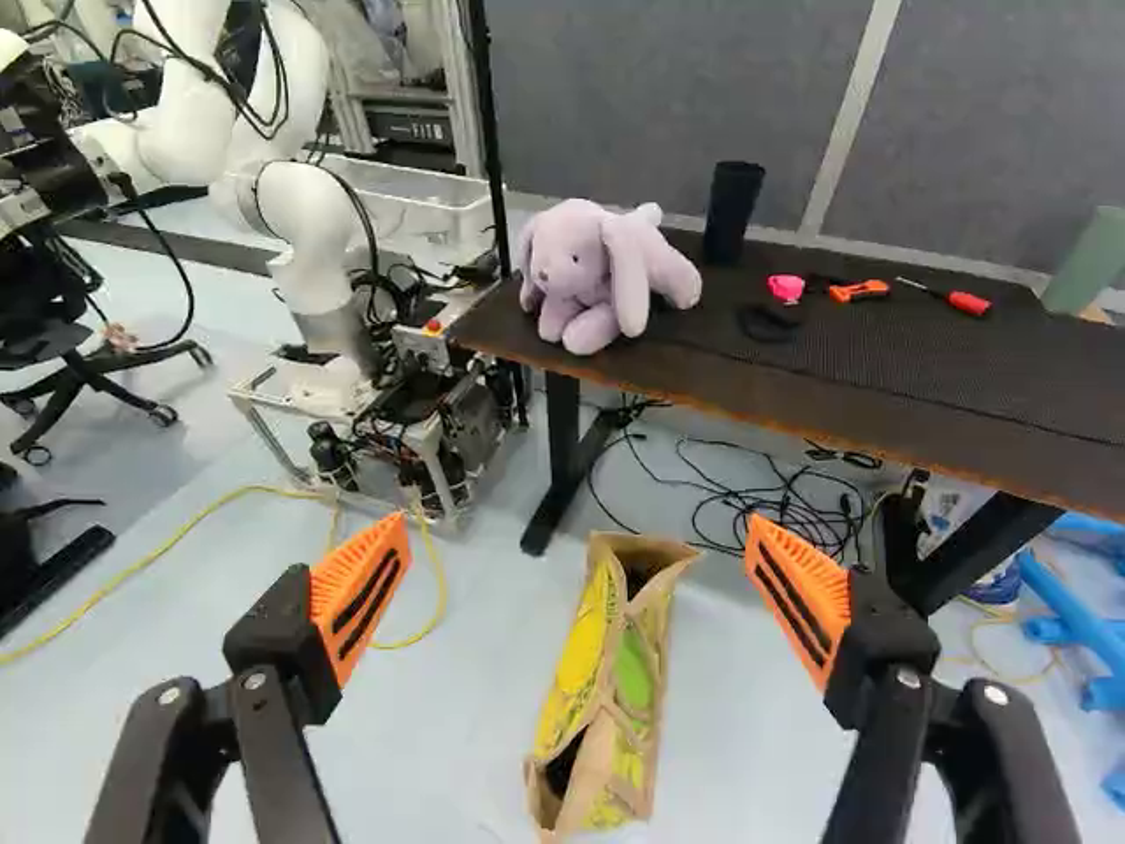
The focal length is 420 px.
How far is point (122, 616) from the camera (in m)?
0.95
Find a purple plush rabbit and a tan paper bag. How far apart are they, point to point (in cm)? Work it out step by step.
Purple plush rabbit: at (591, 262), depth ~ 53.6 cm
Tan paper bag: at (591, 763), depth ~ 57.6 cm
Difference in the image plane ~ 67.5 cm
Depth difference = 57.6 - 53.6 = 4.0 cm
Distance = sqrt(difference in the image plane**2 + depth difference**2) = sqrt(67.5**2 + 4.0**2) = 67.6 cm
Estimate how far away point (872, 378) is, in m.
0.58
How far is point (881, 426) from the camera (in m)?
0.52
